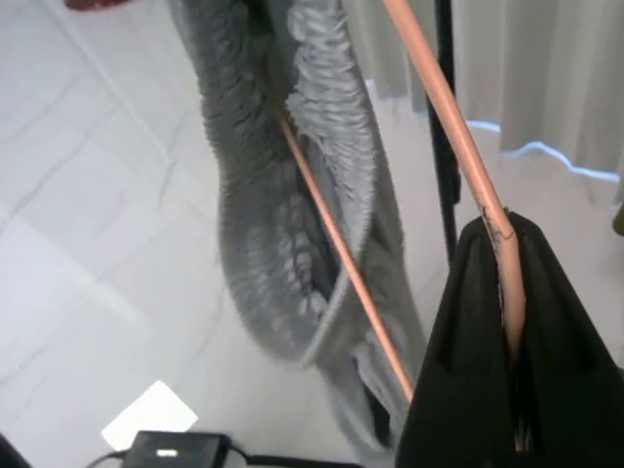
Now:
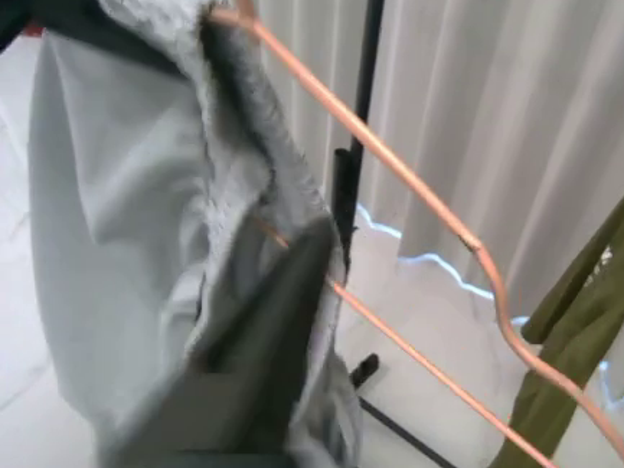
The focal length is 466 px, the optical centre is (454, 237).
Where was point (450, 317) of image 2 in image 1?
[566, 206]
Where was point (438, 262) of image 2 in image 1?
[544, 149]
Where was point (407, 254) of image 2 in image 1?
[509, 147]
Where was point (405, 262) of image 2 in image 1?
[509, 156]
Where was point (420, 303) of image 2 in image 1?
[532, 196]
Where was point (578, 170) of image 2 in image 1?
out of view
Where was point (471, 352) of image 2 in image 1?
[595, 238]
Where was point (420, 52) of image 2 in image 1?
out of view
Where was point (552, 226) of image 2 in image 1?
out of view
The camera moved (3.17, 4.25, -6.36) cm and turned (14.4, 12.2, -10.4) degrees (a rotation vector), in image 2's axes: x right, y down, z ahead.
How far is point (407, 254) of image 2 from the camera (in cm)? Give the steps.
Match in image 1: (509, 147)
Lens distortion: small
With the camera's turn undone = (509, 147) rotated by (-14.4, -12.2, 10.4) degrees = (414, 267)
Disparity in y = 267 - 254 = 13 px
Pixels from centre = 267 - 237 = 30 px
Depth = (focal length * move down - pixels from centre * move ahead) / disparity = (466 * 4.25 - 30 * (-6.36)) / 13 = (1980.5 - (-190.8)) / 13 = 2171.3 / 13 = 167.0 cm
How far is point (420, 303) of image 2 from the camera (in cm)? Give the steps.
Match in image 1: (532, 196)
Lens distortion: small
With the camera's turn undone = (532, 196) rotated by (-14.4, -12.2, 10.4) degrees = (428, 319)
Disparity in y = 319 - 303 = 16 px
Pixels from centre = 319 - 237 = 82 px
Depth = (focal length * move down - pixels from centre * move ahead) / disparity = (466 * 4.25 - 82 * (-6.36)) / 16 = (1980.5 - (-521.52)) / 16 = 2502.02 / 16 = 156.4 cm
